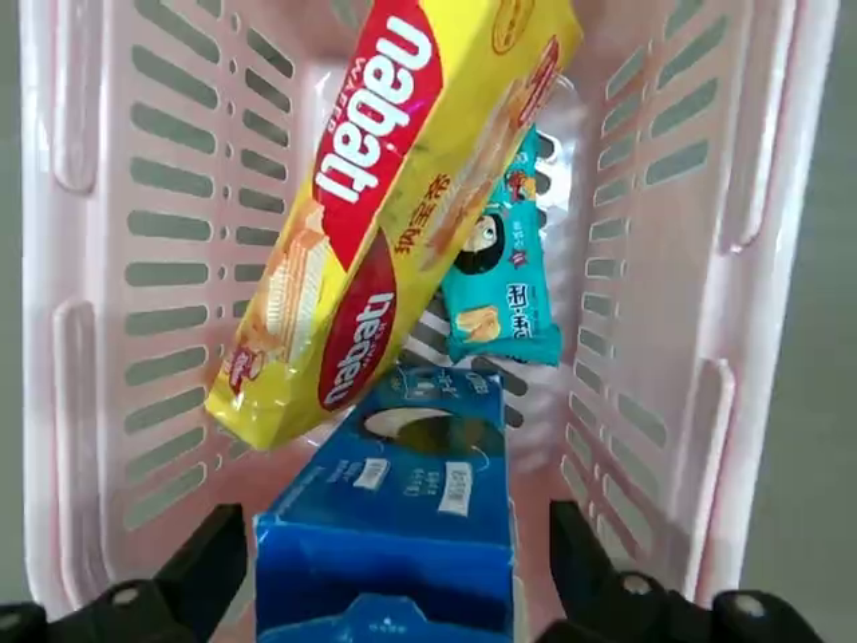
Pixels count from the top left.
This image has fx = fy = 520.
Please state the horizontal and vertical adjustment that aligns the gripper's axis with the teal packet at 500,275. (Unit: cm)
4.1 cm to the right, 6.7 cm up
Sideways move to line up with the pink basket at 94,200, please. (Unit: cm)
9.0 cm to the left
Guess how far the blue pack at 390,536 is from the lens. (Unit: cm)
About 11.3 cm
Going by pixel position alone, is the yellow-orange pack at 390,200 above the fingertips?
Yes
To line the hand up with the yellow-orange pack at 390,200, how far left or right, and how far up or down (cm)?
0.5 cm to the left, 9.3 cm up
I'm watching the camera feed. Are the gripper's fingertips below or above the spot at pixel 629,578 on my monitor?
Above
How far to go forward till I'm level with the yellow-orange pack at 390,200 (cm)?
About 2.8 cm
